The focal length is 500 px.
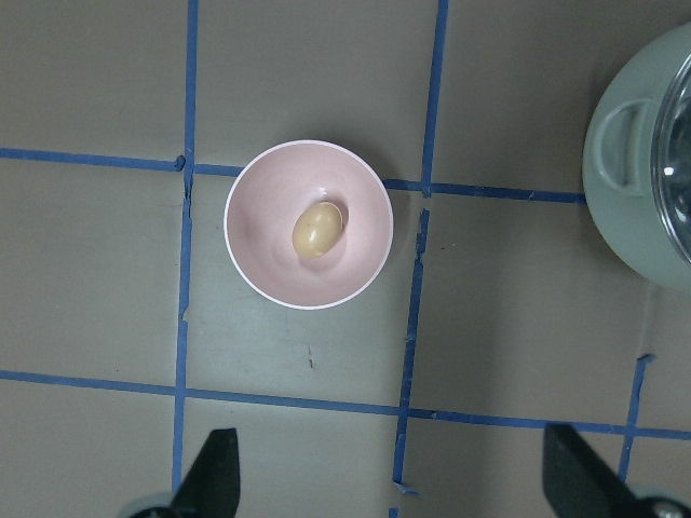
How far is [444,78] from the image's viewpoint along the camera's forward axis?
481 millimetres

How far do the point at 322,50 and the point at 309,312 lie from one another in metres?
0.259

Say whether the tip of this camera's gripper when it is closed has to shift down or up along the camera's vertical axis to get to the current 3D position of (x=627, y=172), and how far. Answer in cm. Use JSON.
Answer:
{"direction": "up", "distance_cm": 12.5}

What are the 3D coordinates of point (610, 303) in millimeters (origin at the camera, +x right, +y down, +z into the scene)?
(265, 43, 506)

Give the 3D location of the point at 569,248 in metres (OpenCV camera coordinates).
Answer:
(0.221, -0.012, 0.500)

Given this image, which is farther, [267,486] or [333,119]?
[267,486]

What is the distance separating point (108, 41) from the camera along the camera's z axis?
0.485m

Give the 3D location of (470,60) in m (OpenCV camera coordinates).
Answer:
(0.116, -0.191, 0.478)

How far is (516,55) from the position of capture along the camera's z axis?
0.476 metres

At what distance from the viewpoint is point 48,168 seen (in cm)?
50.4

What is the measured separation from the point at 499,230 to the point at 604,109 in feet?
0.459

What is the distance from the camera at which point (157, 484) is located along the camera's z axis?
550mm

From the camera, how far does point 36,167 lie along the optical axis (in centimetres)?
50.5

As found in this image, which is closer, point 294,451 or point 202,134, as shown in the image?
point 202,134

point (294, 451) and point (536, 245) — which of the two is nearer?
point (536, 245)

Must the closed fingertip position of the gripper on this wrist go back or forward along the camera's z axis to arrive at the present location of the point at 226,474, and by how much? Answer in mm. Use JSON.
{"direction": "back", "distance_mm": 28}

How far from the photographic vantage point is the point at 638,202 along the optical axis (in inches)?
14.93

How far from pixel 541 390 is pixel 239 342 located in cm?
31.9

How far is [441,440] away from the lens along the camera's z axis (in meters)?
0.532

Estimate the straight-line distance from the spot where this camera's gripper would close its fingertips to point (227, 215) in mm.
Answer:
315

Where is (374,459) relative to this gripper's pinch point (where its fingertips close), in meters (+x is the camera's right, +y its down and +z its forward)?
(0.015, 0.156, 0.378)

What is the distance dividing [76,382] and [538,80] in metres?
0.566

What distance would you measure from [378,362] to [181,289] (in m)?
0.217

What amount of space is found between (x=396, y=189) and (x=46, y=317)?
0.390m

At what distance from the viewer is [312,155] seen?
0.450m
